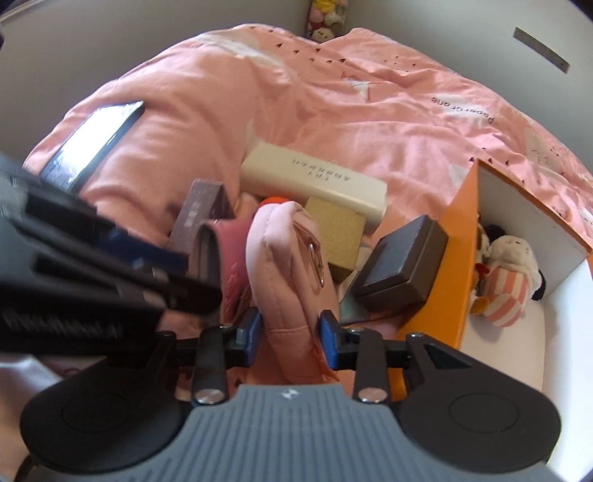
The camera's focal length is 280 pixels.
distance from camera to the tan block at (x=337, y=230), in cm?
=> ~24.3 cm.
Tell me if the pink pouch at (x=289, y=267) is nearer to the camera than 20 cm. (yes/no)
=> Yes.
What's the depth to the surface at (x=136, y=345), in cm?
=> ~7.0 cm.
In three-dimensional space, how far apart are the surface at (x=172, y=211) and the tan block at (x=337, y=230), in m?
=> ~0.139 m.
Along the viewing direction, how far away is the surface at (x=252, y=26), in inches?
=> ~17.3 in.
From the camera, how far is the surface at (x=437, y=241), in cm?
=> ~21.1 cm.
